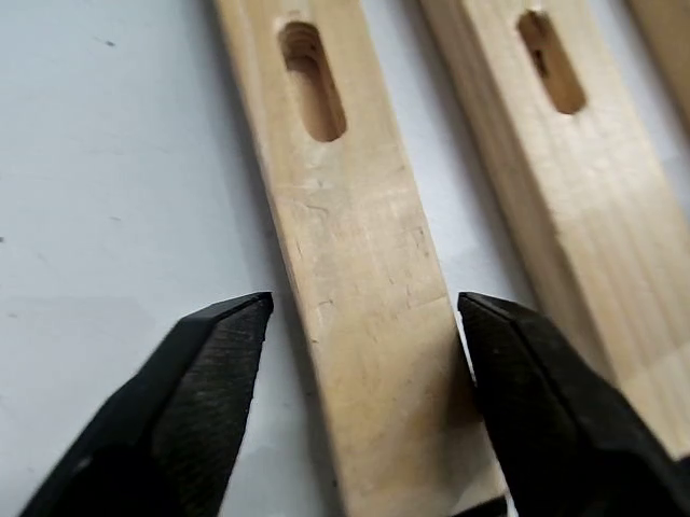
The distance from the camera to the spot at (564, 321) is 0.107 m.
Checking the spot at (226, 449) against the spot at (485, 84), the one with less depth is the spot at (226, 449).
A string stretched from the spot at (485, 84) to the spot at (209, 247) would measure 0.108 m.
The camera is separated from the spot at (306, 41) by 0.105 m.
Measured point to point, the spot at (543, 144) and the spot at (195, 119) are 0.117 m apart.
